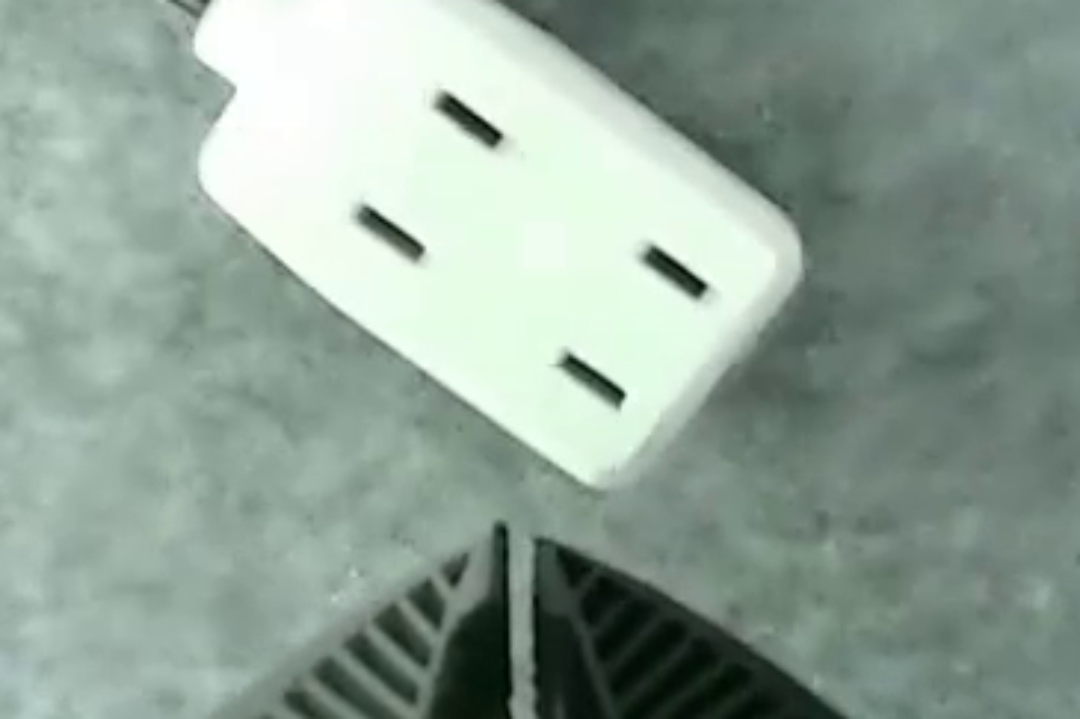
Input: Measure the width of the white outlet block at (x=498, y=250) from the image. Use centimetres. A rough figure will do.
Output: 3 centimetres, roughly.
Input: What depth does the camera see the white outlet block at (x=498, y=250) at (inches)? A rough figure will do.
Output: Its depth is about 4 inches.
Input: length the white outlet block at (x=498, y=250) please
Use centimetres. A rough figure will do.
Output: About 5 centimetres, I think.
